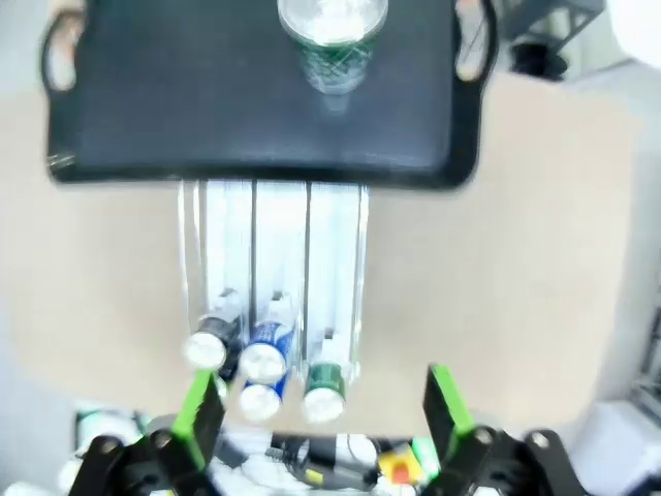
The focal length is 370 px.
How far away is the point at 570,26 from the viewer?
1125mm

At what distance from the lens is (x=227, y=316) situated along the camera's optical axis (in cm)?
48.0

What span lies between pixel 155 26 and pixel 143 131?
0.351 feet

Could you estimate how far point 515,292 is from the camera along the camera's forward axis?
53.5 cm

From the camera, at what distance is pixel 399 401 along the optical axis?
574 mm

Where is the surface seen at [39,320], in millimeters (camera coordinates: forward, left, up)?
(561, 563, -122)

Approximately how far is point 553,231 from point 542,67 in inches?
47.11

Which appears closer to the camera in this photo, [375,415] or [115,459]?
[115,459]

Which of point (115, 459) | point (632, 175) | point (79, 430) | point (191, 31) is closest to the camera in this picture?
point (115, 459)

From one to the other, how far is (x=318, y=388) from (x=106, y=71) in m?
0.41

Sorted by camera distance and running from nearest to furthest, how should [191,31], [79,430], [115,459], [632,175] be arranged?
[115,459]
[191,31]
[632,175]
[79,430]

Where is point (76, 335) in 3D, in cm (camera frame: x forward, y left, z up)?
(56.2, 46.3, -14.1)

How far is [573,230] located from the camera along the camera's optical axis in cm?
51.4

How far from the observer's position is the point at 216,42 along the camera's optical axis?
290 millimetres

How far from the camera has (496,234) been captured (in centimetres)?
51.7

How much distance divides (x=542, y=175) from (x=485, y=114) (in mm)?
128

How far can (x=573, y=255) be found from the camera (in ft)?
1.71

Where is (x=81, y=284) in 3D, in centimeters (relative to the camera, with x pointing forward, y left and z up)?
(54.2, 42.9, -4.6)

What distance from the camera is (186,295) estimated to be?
0.54 meters

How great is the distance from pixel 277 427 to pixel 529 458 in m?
0.57

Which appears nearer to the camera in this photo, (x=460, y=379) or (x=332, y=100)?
(x=332, y=100)

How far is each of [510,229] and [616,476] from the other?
5.687 ft
